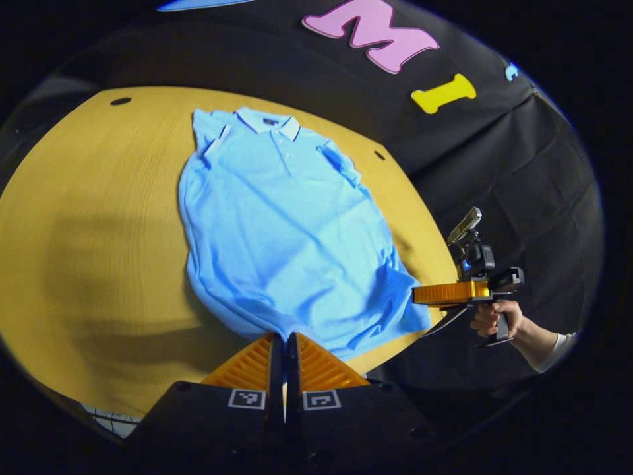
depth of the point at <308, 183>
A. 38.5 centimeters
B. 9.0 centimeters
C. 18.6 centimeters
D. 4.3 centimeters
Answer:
A
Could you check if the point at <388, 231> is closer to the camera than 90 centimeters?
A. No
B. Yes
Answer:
B
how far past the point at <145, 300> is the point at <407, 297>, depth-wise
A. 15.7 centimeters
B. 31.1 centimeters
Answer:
A
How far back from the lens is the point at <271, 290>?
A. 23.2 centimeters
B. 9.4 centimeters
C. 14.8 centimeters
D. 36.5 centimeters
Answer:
A
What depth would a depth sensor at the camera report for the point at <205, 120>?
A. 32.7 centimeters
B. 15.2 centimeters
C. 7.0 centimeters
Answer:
A
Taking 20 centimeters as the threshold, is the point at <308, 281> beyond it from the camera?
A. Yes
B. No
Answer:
A
